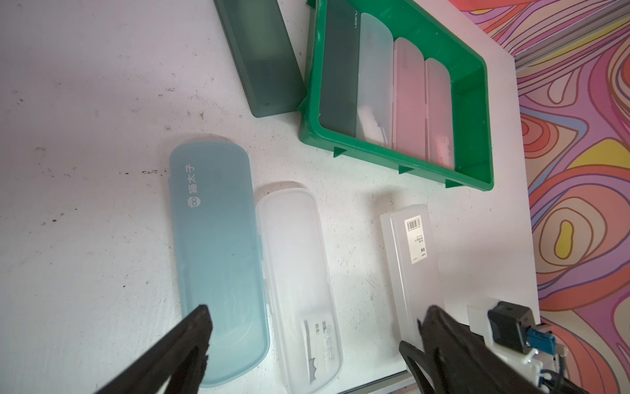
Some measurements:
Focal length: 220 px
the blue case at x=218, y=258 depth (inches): 8
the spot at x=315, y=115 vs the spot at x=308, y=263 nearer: spot at x=315, y=115
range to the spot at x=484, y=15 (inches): 23
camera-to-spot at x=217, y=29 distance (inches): 10
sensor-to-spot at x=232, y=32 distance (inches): 10
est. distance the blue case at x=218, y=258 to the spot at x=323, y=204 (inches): 6
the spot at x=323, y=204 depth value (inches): 12
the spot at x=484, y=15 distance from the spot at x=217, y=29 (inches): 27
